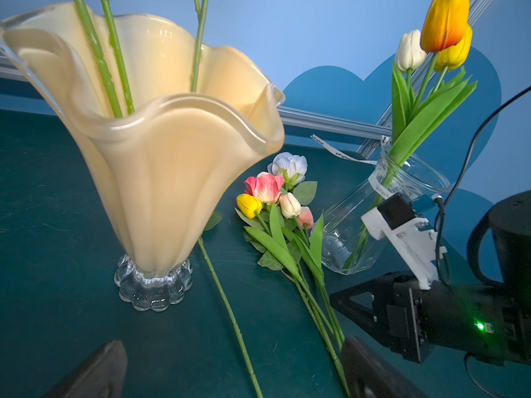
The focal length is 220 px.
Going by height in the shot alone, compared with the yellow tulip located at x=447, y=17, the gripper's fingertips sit lower.
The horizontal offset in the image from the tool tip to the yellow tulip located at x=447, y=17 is 7.0 inches right.
